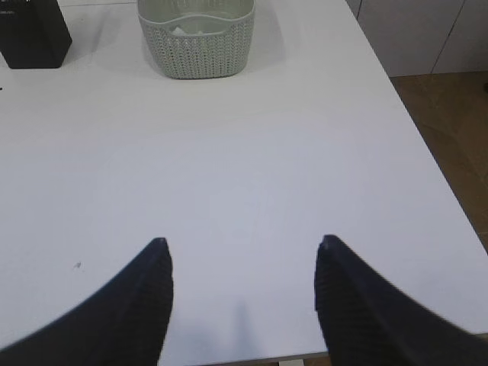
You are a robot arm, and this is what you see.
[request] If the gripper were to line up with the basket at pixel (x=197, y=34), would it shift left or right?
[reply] Left.
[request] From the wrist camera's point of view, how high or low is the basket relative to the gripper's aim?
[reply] Up by 3.2 cm.
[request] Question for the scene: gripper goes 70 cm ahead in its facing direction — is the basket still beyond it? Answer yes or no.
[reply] No.
